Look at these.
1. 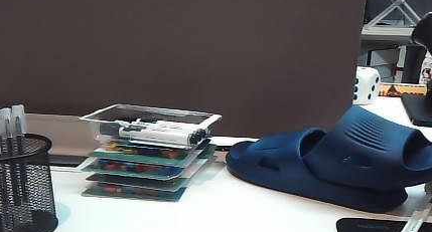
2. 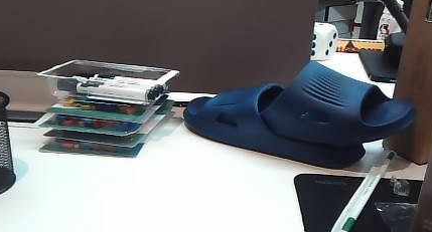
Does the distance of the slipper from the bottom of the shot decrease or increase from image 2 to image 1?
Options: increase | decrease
decrease
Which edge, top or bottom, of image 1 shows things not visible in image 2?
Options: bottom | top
top
